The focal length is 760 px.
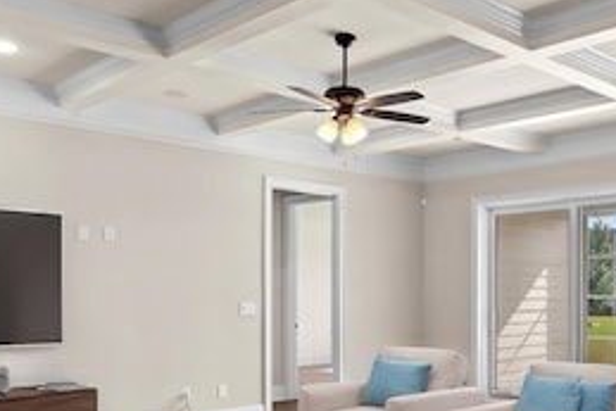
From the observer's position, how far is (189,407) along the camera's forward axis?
643 centimetres

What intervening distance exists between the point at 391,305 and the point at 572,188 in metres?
2.29

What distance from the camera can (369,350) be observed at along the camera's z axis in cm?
791

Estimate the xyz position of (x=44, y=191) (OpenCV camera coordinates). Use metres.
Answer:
(-1.94, -0.07, 5.97)

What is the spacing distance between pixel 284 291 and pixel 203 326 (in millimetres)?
2278

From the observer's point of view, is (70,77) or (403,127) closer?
(70,77)

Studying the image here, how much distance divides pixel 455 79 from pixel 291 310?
416 cm

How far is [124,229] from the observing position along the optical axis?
632 centimetres

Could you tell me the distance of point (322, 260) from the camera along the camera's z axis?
9.41 m

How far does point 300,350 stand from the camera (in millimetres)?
9262

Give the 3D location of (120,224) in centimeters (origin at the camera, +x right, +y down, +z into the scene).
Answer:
(-147, 18, 630)

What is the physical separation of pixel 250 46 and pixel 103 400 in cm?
300

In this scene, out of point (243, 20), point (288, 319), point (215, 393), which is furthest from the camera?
point (288, 319)

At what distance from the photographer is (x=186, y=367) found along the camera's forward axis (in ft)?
21.3

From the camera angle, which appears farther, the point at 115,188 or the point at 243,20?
the point at 115,188

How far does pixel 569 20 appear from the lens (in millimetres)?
4130

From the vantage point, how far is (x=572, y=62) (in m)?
4.61

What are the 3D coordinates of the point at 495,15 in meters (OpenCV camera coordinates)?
(1.01, -0.99, 4.10)

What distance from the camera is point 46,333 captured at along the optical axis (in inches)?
227

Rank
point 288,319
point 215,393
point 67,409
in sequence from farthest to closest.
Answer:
point 288,319, point 215,393, point 67,409

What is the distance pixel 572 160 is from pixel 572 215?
53 centimetres

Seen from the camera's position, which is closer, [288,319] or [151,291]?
[151,291]

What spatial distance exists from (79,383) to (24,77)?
2276mm
